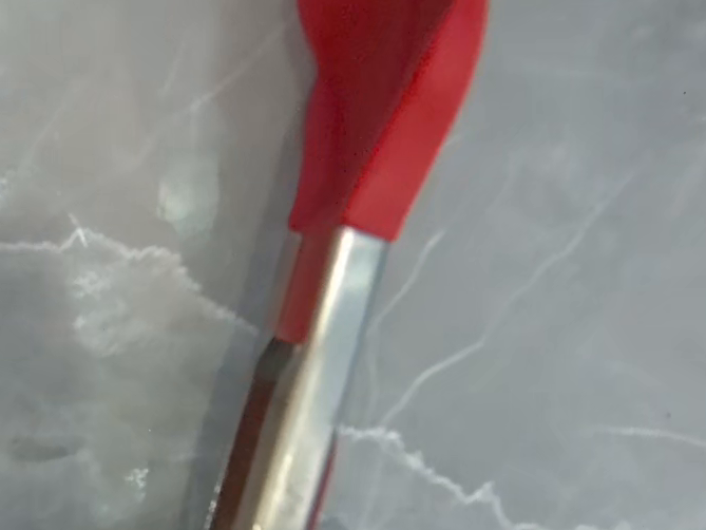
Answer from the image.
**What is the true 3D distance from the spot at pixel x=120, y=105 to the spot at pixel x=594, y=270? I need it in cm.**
Around 7.7 cm, point to point.

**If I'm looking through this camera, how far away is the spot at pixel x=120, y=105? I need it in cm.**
9.7 cm or so.

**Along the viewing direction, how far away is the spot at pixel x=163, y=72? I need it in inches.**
Close to 3.9 in.

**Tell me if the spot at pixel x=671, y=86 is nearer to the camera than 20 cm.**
Yep

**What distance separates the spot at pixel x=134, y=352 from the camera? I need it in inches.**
Roughly 3.8 in from the viewpoint.

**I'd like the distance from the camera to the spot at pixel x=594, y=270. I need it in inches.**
Maybe 5.2 in.

